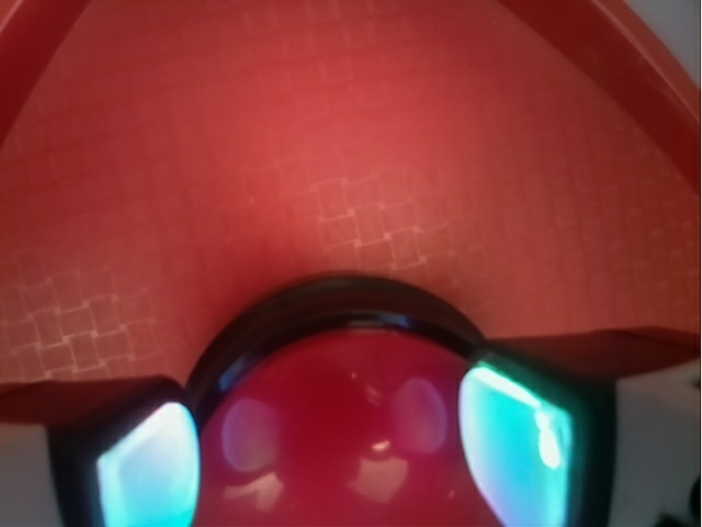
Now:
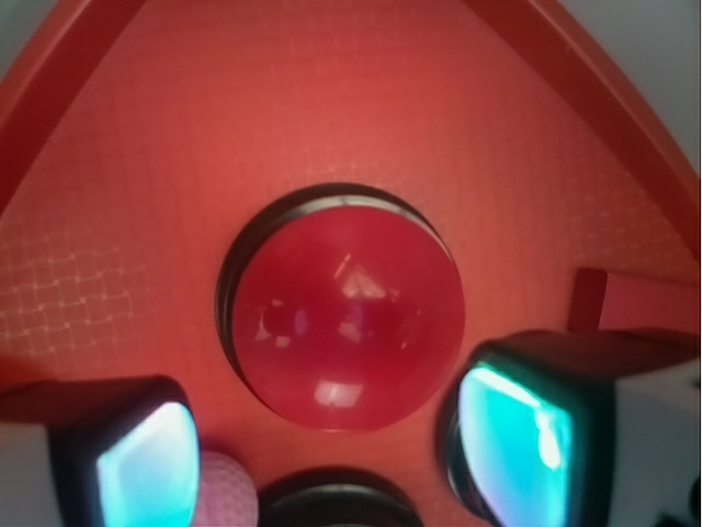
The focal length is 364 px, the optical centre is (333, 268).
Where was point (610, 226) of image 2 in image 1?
out of view
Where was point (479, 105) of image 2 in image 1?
[538, 140]
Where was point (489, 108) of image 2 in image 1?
[552, 142]
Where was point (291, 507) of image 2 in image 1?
out of view
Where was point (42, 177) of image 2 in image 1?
out of view
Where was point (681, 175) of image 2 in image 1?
out of view
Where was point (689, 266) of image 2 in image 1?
out of view
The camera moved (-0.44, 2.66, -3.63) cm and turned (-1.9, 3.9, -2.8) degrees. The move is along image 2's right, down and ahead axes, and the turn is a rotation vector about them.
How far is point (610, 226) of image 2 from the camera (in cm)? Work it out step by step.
Same point in image 1: out of view, so can't triangulate
Depth by eye ≈ 15.2 cm
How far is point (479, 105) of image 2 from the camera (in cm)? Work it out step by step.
Same point in image 1: (538, 140)
Lens distortion: too large to triangulate
Depth by eye ≈ 13.7 cm
